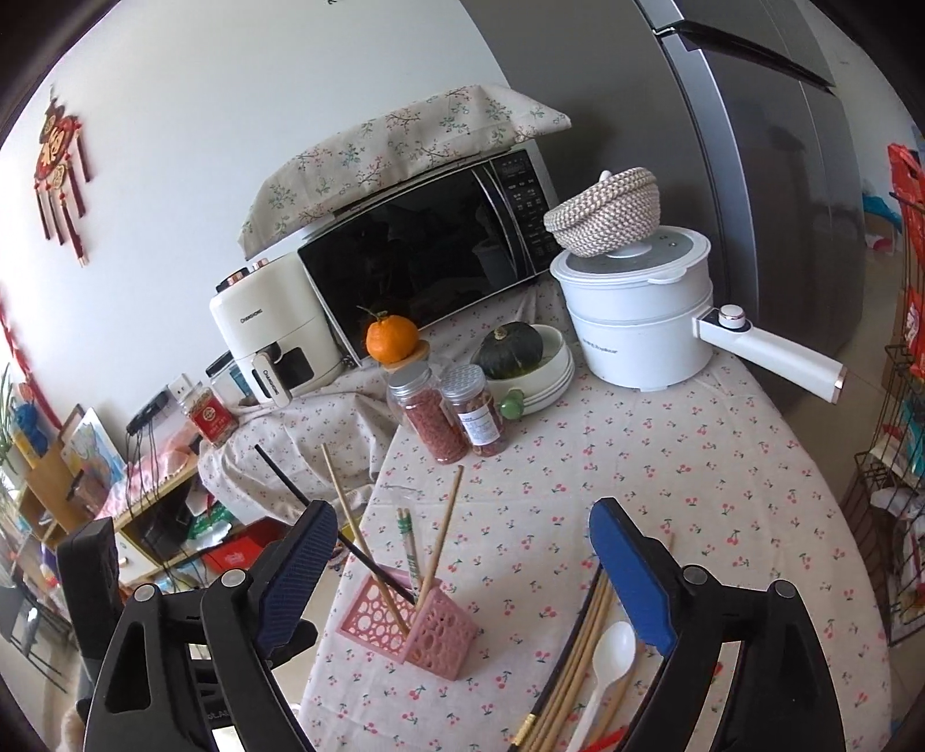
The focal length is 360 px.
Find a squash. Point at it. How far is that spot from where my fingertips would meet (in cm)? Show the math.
Where the fingertips would meet: at (468, 505), depth: about 12.9 cm
Squash: at (390, 338), depth: about 51.5 cm
Ahead = object depth - fingertip depth = 51.5 - 12.9 = 38.6 cm
Right of the fingertips: about -11.2 cm
Down from the fingertips: about -13.9 cm
Distance = sqrt(ahead^2 + right^2 + down^2) = sqrt(38.6^2 + (-11.2)^2 + (-13.9)^2) = 42.5 cm
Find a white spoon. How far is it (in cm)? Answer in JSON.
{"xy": [614, 651], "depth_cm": 22.5}
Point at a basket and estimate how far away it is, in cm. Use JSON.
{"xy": [441, 636], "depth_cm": 25.5}
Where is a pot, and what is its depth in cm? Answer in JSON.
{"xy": [647, 322], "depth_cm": 38.3}
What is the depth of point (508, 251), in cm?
60.4
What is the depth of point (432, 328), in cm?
67.8
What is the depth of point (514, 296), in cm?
69.1
